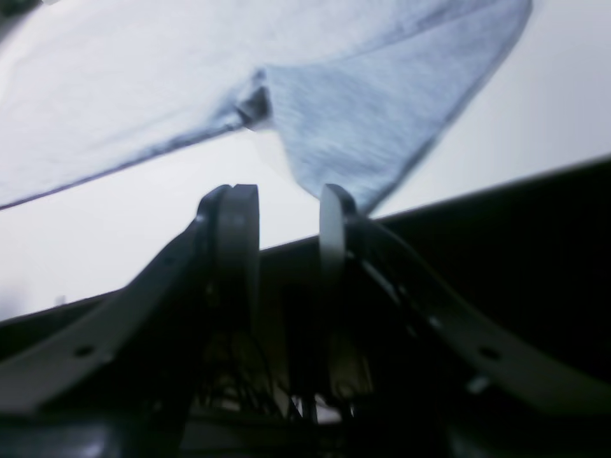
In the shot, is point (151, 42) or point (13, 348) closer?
point (13, 348)

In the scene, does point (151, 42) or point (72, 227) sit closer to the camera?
point (72, 227)

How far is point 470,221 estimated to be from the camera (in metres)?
0.19

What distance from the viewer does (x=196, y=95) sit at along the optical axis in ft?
1.05

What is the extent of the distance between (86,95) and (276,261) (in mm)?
320

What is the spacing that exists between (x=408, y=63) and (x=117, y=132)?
0.26 metres

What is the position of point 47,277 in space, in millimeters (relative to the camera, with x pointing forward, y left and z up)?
(255, 189, -35)

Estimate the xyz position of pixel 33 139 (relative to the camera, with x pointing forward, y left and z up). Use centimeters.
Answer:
(35.8, 27.9, 9.2)

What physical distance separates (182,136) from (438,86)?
205 millimetres

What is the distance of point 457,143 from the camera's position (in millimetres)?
221

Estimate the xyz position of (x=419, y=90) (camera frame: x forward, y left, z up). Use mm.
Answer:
(253, -83, 101)

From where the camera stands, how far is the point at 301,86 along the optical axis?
0.940 feet

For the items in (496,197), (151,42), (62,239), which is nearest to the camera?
(496,197)

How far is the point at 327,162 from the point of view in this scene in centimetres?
23.8

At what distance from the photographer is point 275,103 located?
276 millimetres

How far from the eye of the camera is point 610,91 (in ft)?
0.69

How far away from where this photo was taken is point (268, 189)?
0.792 ft

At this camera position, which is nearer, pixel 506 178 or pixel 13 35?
pixel 506 178

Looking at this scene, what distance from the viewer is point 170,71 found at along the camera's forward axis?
355 mm

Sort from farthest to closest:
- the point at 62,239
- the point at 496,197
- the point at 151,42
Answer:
1. the point at 151,42
2. the point at 62,239
3. the point at 496,197

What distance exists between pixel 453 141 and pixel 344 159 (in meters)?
0.07

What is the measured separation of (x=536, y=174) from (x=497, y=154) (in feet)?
0.08

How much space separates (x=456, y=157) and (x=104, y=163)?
0.28m
